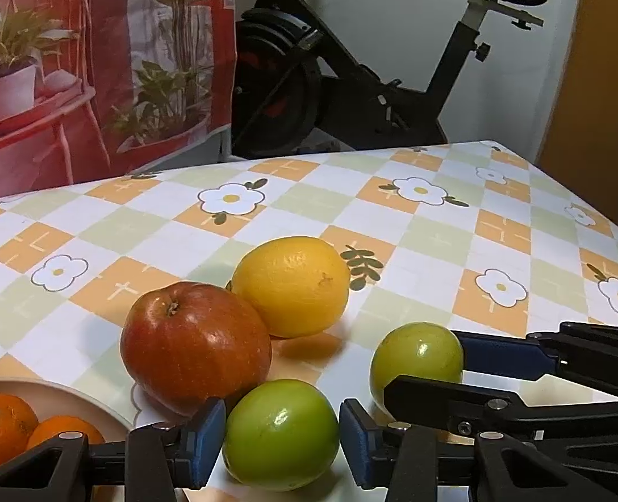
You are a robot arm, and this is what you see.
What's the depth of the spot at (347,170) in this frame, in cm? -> 42.7cm
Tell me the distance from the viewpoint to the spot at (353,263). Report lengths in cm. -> 29.9cm
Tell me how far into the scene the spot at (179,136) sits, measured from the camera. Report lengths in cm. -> 110.3cm
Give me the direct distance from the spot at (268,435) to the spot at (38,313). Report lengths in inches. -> 7.4in
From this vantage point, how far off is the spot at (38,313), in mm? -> 230mm
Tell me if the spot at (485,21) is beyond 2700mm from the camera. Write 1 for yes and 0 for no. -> 0
